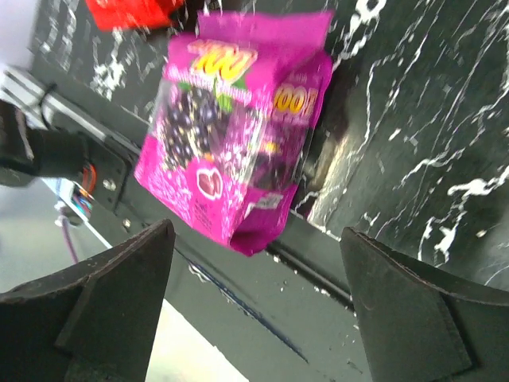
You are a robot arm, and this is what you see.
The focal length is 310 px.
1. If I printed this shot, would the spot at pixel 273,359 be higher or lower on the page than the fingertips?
Lower.
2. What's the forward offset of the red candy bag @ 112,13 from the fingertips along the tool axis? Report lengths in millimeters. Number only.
301
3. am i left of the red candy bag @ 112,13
Nope.
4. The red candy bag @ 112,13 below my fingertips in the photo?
Nope.
